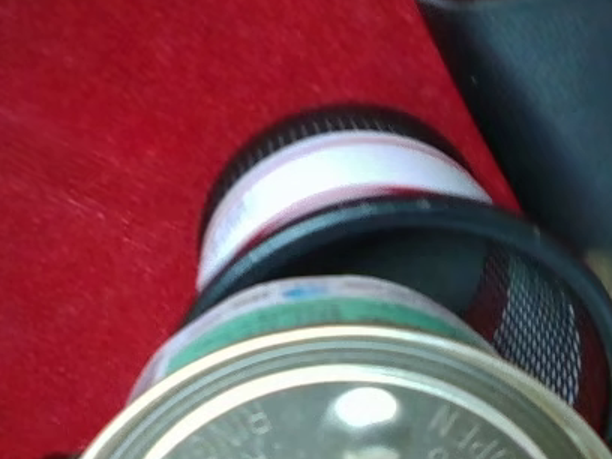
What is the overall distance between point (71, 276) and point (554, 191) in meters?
0.135

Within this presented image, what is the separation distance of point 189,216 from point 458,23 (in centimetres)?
9.1

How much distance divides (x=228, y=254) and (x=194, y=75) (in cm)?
8.1

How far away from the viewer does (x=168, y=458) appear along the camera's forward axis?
0.296 ft

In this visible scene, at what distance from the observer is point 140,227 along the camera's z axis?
0.846 feet

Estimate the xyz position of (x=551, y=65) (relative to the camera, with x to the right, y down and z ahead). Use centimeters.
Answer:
(5.6, -3.8, 21.5)

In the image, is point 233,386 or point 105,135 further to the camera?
point 105,135

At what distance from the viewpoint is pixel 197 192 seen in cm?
25.6

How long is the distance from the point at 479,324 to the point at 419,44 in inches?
3.04

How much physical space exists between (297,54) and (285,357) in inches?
6.57

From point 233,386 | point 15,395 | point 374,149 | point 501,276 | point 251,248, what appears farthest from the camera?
point 15,395

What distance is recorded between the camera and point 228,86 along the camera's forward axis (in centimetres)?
24.7

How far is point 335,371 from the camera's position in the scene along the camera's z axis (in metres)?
0.089

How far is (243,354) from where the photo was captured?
0.089m

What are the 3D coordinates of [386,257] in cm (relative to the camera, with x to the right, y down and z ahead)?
(2.3, 0.8, 25.6)

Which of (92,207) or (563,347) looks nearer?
(563,347)

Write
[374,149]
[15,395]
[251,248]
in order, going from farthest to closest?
[15,395], [374,149], [251,248]

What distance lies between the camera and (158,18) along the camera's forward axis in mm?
240

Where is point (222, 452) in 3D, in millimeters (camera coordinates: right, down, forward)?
(-8, 22, 91)

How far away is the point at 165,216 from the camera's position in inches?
10.13

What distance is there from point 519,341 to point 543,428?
0.425 feet

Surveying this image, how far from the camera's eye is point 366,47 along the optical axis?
0.808ft

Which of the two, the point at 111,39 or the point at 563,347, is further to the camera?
the point at 111,39
